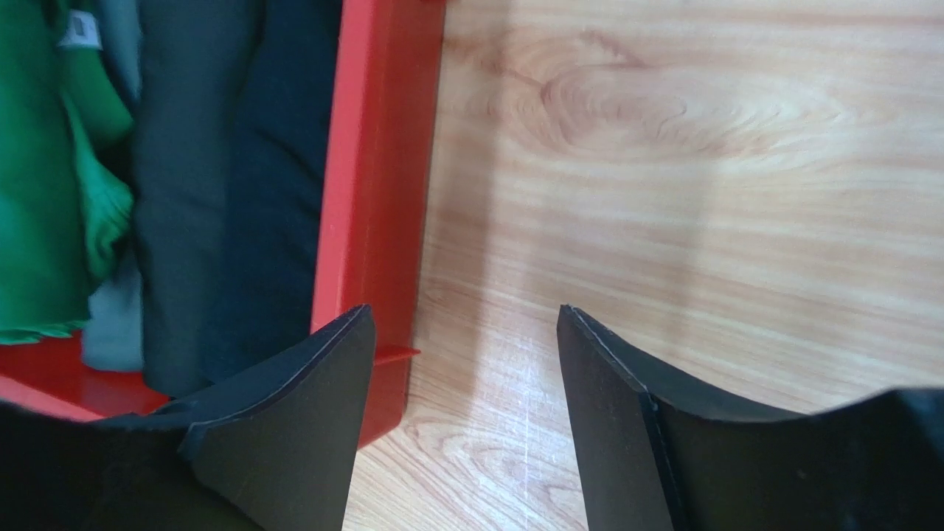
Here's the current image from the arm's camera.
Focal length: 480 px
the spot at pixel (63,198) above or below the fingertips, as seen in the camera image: Above
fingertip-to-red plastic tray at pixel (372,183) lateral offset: Left 4 centimeters
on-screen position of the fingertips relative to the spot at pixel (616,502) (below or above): Above
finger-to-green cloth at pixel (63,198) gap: 26 centimeters
